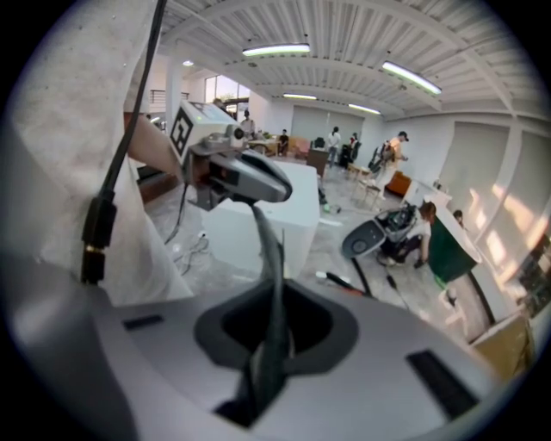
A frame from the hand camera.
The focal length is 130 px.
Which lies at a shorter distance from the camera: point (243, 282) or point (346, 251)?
point (243, 282)

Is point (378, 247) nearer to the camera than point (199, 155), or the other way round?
point (199, 155)

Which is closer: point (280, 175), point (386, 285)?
point (280, 175)

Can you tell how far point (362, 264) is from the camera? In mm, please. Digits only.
1126

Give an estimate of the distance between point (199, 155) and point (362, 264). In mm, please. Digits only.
1466

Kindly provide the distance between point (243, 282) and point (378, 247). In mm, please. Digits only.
1564

